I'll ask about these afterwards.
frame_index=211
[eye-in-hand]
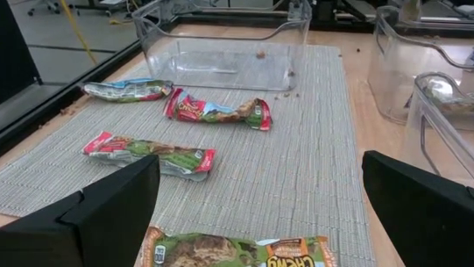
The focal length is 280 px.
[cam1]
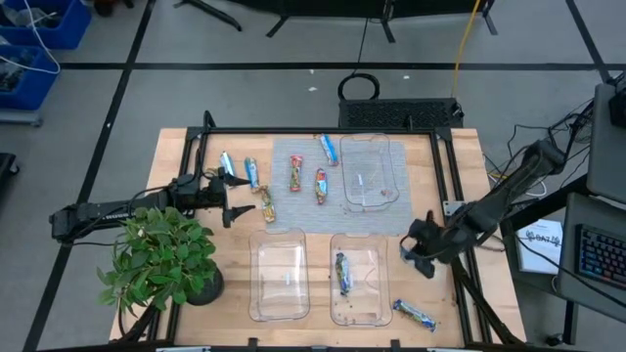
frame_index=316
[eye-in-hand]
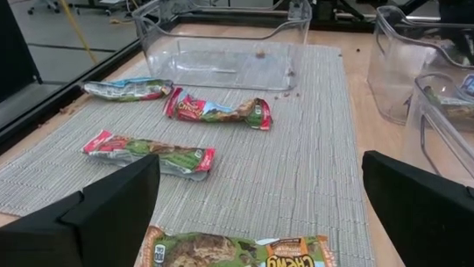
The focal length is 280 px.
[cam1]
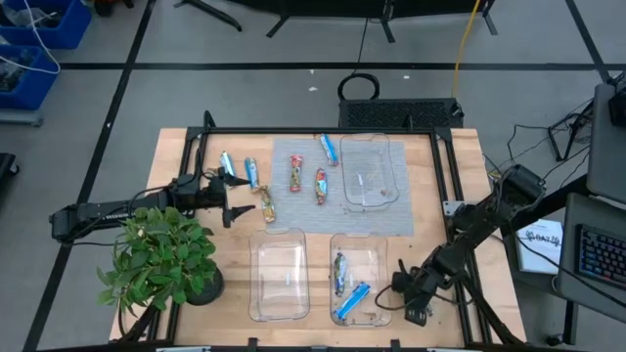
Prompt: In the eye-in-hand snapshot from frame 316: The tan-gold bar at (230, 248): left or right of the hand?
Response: Left.

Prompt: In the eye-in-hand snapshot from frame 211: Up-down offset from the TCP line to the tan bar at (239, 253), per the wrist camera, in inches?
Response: Down 4 in.

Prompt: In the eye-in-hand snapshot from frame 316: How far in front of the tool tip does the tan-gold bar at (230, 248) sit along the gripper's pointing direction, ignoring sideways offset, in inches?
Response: 2 in.

